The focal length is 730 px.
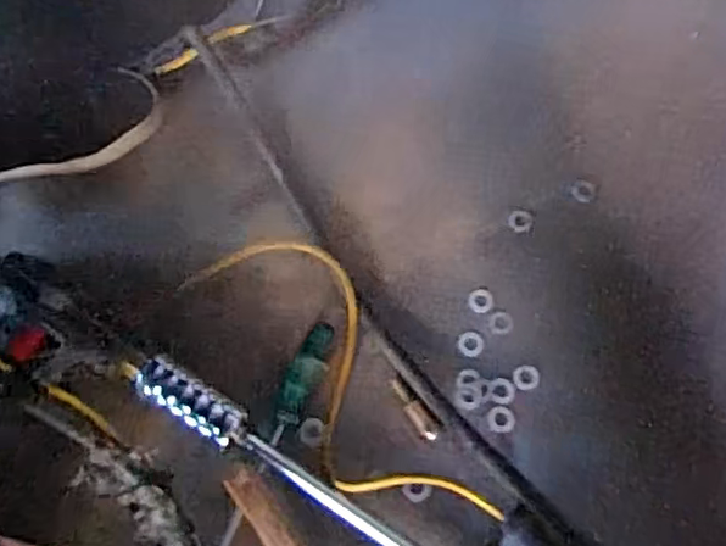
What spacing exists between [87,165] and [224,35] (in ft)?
0.675

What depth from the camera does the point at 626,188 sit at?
74.0 centimetres

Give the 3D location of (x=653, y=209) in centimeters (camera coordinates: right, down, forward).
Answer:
(29.1, -6.4, 72.8)

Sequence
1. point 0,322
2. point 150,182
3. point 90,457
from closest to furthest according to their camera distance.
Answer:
1. point 90,457
2. point 0,322
3. point 150,182

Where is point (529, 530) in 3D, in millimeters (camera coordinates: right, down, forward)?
(132, 204, 576)

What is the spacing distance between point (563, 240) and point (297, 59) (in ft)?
1.152

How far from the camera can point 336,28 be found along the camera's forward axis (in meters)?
0.827

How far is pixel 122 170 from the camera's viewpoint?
76.3cm

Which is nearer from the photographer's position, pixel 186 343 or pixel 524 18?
pixel 186 343

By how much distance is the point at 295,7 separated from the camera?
2.729ft

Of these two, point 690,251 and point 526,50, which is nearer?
point 690,251

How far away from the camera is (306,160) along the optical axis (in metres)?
0.771

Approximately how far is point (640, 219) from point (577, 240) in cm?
6.8

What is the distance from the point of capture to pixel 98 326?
0.680 metres

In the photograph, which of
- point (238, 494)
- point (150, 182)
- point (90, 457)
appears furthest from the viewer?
point (150, 182)

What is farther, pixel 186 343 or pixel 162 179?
pixel 162 179

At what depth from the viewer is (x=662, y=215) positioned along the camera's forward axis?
72.7 centimetres

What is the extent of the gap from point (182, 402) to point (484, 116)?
0.429 meters

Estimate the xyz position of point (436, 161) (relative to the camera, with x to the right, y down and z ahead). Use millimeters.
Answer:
(78, -118, 767)

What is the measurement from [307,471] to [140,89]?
17.73 inches

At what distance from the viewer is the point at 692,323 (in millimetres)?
682

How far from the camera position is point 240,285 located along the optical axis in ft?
2.318

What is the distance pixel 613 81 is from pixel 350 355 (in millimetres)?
415
